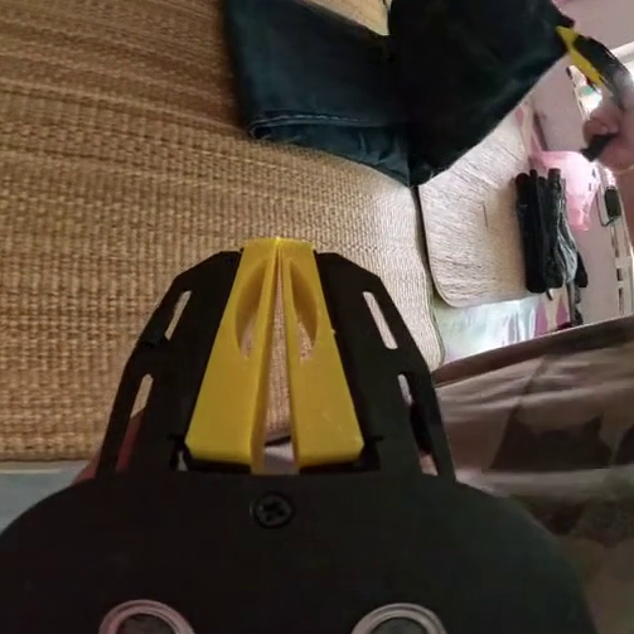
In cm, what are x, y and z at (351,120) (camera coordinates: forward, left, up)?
(47.2, -5.6, 28.6)

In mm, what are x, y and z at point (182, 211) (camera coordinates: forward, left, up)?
(351, 144, 110)

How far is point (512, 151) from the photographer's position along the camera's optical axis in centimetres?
124.3

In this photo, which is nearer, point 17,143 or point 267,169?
point 17,143

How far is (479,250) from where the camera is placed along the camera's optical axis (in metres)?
0.888

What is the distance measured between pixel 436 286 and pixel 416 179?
219 mm

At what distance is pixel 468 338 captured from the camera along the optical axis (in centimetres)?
82.1

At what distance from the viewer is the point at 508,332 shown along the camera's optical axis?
1.031m

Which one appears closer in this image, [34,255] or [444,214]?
[34,255]

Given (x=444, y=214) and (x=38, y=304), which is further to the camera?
(x=444, y=214)

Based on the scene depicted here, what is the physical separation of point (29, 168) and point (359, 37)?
56.2 centimetres

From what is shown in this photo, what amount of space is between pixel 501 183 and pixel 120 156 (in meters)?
1.170

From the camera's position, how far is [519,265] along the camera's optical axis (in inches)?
44.92

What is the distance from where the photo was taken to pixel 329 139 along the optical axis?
0.466 metres

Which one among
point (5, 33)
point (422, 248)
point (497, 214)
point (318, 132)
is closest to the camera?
point (5, 33)

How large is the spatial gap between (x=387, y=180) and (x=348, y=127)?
146 millimetres

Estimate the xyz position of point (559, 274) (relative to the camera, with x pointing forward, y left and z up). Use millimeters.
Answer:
(1144, -889, 114)

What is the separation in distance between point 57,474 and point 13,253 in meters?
0.214

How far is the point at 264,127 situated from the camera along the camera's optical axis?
15.76 inches

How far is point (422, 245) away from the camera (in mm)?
682

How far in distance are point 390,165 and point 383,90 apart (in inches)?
5.39

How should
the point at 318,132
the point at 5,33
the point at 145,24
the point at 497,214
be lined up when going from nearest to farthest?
the point at 5,33, the point at 145,24, the point at 318,132, the point at 497,214

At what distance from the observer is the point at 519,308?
1122 mm
